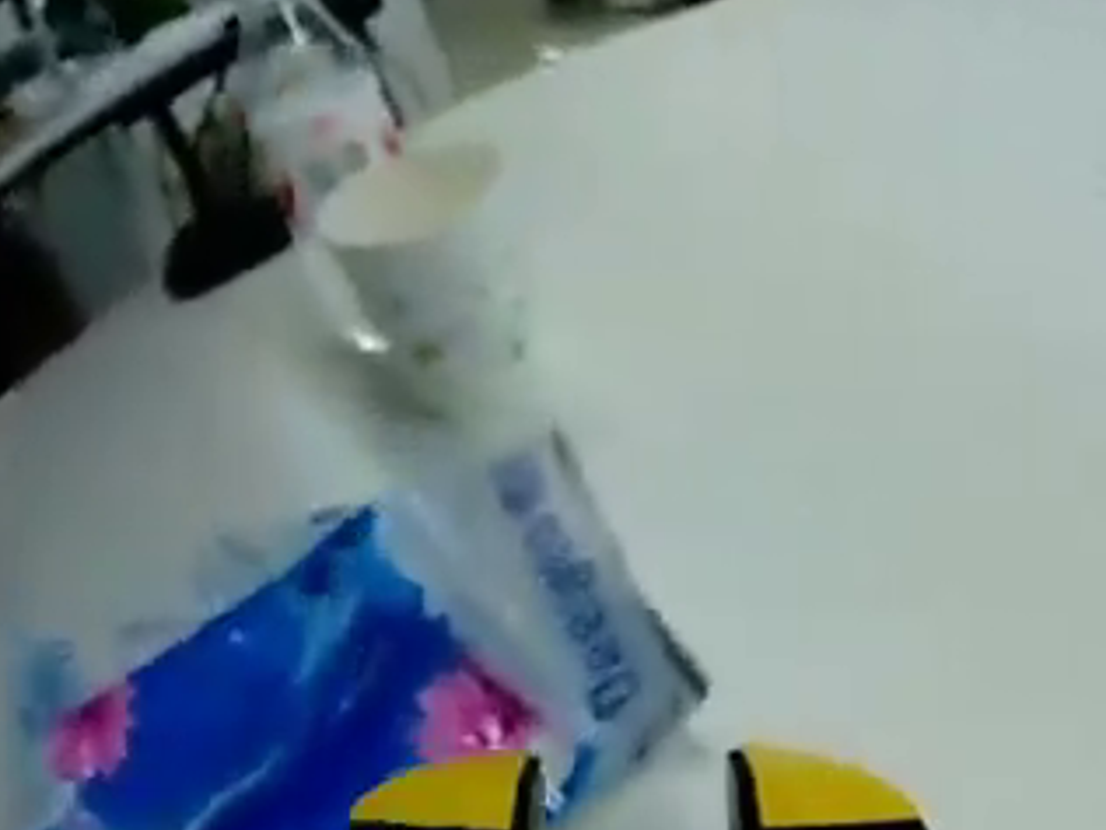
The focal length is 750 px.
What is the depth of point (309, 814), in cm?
14.1
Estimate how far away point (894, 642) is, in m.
0.169
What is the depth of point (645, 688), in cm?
15.4
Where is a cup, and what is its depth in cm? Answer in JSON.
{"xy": [414, 239], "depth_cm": 20.5}
